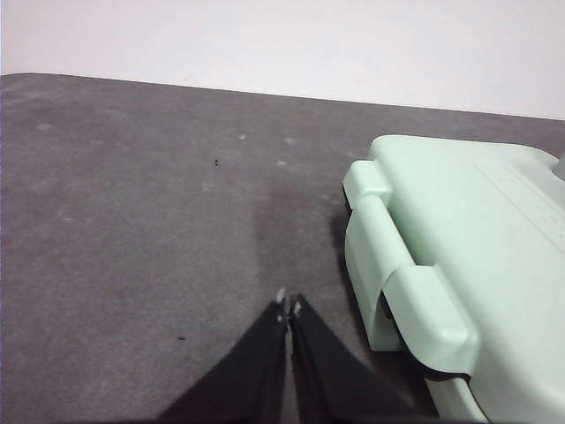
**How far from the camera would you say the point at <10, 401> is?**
~0.203m

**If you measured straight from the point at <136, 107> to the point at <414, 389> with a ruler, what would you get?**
~0.501m

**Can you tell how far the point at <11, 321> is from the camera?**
~0.244m

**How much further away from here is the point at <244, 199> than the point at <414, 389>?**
~0.155m

